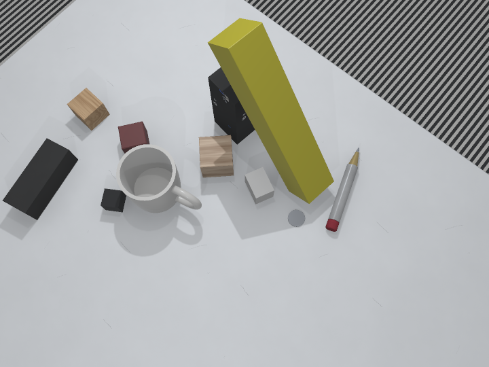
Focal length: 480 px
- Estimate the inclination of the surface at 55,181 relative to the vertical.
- 0°.
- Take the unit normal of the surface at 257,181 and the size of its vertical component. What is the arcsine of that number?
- 90°.
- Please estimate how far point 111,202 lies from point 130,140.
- 8.7 centimetres.
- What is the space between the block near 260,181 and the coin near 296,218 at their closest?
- 3.2 centimetres.
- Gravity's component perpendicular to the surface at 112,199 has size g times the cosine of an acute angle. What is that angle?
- 0°.
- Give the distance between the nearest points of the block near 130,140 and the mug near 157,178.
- 2.0 centimetres.
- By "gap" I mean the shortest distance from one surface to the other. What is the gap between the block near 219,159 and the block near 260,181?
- 1.8 centimetres.
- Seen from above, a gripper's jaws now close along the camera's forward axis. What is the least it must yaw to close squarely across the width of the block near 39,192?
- 62°.
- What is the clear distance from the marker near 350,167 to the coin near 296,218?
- 2.9 centimetres.
